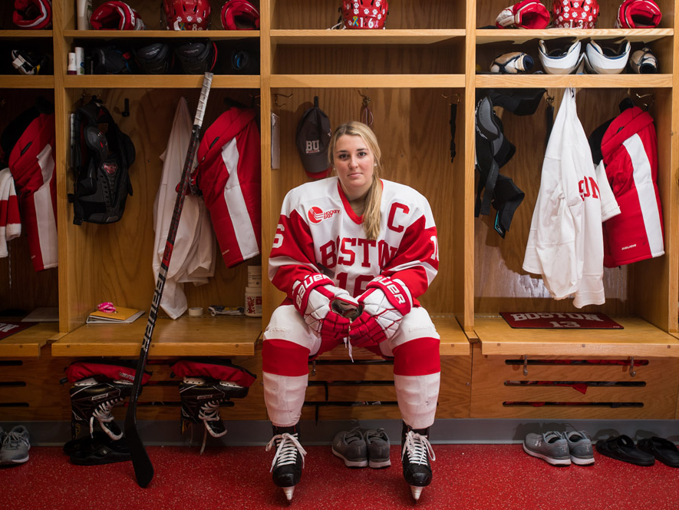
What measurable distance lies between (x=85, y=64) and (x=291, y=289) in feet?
4.32

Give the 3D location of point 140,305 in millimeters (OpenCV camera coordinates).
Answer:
(-918, 232, 2887)

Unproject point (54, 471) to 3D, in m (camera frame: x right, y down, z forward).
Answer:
(-1.01, 0.77, 2.21)

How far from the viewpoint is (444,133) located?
279 centimetres

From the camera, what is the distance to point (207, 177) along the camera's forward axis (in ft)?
8.47

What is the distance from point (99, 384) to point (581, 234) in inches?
76.3

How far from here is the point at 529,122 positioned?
2.77 metres

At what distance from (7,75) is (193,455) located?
1.63 m

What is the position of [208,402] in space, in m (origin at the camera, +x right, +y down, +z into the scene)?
(-0.49, 0.55, 2.32)

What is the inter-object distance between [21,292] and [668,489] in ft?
9.04

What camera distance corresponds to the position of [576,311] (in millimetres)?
2828

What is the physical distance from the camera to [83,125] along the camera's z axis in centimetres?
252

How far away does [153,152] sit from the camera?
111 inches

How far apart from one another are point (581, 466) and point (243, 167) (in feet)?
5.72

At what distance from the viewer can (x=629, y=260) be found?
2.47 metres

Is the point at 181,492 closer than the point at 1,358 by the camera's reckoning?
Yes

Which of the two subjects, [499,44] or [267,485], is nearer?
[267,485]

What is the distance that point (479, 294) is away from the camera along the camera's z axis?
286cm

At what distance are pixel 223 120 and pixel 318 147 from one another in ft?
1.36

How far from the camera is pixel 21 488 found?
208cm

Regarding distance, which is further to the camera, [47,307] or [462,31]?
[47,307]
